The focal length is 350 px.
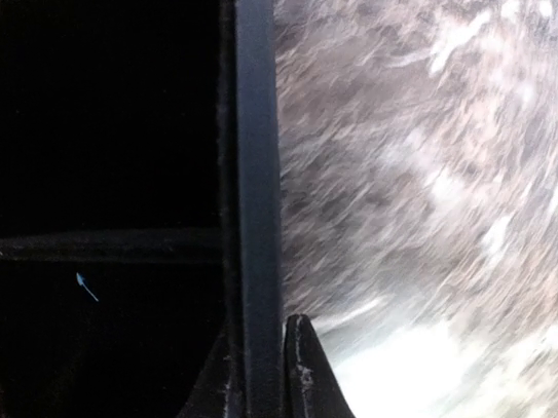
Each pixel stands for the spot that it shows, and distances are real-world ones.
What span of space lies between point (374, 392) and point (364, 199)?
76mm

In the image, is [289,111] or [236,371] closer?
[236,371]

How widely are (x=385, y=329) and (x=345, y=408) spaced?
0.082m

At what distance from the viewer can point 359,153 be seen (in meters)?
0.123

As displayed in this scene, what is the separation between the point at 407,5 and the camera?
0.399ft

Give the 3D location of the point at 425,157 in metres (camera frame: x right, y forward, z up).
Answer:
(0.055, 0.122, 0.019)

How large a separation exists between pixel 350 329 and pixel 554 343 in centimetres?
10.4

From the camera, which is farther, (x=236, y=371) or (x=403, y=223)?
(x=403, y=223)

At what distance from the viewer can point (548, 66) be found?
0.395 ft

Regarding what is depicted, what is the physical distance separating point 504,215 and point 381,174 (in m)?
0.055

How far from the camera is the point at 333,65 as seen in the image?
0.123m

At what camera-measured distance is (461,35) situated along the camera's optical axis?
0.121 meters

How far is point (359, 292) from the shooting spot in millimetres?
123

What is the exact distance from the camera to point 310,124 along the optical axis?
0.403 ft

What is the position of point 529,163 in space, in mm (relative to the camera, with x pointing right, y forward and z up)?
(105, 121, 19)

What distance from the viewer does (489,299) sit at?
0.400 feet

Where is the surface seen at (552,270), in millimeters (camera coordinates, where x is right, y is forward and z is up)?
(120, 121, -27)

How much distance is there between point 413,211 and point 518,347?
0.268 feet

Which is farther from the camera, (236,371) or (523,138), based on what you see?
(523,138)

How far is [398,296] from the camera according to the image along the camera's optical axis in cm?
12.3

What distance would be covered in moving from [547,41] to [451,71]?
0.207 feet
